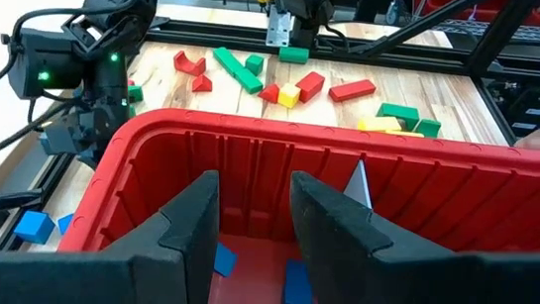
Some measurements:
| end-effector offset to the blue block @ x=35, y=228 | Left by 252 mm, down by 201 mm, forward by 237 mm |
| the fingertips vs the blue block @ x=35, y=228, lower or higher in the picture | Higher |
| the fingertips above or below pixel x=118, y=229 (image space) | Above |
